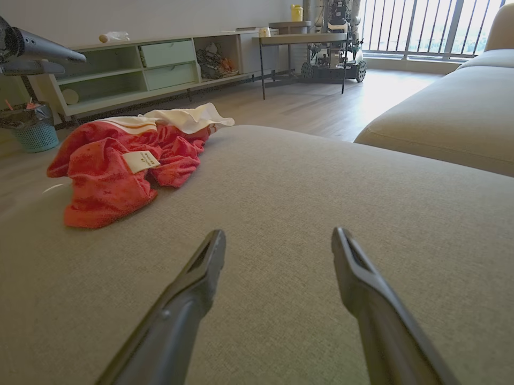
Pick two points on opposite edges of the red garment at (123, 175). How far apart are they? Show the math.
Real size ≈ 17.3 cm
Edge pixels: (47, 171), (187, 179)
Size in the image = sqrt((187 - 47)^2 + (179 - 171)^2) = 140 px
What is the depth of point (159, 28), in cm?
206.3
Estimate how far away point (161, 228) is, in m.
0.25
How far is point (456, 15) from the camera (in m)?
2.76
